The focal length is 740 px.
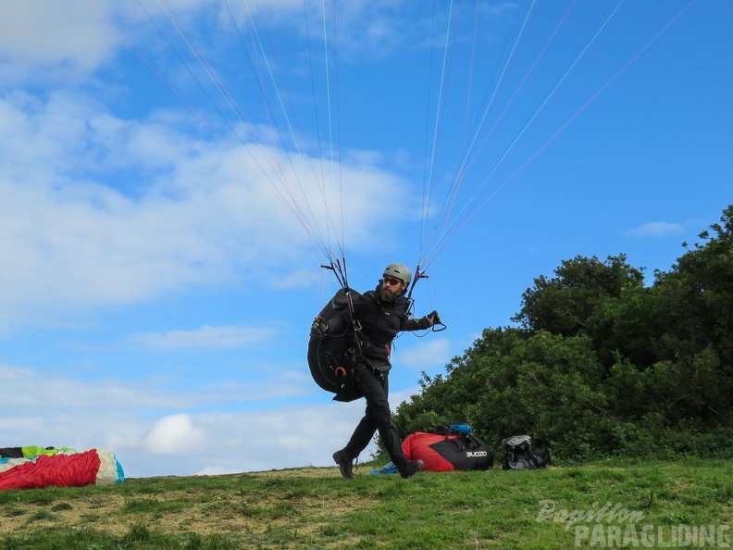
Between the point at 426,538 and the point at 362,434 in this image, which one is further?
the point at 362,434

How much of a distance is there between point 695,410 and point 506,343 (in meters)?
7.32

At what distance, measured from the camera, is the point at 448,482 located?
33.4 ft

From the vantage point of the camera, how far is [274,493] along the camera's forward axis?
997 cm

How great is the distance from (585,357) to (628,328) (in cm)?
163

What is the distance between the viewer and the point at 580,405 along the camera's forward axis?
658 inches

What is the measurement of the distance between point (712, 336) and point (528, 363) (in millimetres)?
4593

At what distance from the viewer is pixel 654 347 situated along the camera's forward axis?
17.6 m

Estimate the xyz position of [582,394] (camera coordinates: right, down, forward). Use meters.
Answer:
(4.92, 2.73, 16.80)

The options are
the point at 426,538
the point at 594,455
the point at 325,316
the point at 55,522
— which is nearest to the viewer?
the point at 426,538

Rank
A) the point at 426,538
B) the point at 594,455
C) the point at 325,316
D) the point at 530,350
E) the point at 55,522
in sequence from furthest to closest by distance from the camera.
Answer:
the point at 530,350
the point at 594,455
the point at 325,316
the point at 55,522
the point at 426,538

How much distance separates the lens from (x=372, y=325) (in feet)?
37.2

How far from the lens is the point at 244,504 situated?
9312mm

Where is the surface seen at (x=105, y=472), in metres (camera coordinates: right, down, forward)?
(-4.50, 3.42, 12.74)

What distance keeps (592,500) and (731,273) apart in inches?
365

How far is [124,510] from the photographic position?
924 centimetres

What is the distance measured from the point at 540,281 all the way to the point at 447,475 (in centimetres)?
1406

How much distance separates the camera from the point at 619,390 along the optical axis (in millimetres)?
17375

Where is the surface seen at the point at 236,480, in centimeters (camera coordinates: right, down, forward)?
(-244, 385, 1385)

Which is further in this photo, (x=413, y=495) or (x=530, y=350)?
(x=530, y=350)

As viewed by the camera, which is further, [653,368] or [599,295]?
[599,295]

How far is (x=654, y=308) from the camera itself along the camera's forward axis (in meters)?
18.0

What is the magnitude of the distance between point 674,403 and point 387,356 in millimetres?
7878
